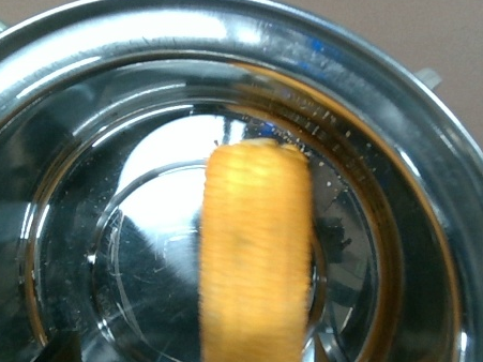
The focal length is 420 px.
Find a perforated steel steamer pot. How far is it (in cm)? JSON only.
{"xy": [44, 181], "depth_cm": 19.6}
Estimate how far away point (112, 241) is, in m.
0.236
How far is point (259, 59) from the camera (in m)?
0.134
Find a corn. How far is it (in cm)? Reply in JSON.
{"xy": [255, 242], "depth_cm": 16.2}
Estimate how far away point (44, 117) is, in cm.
16.4
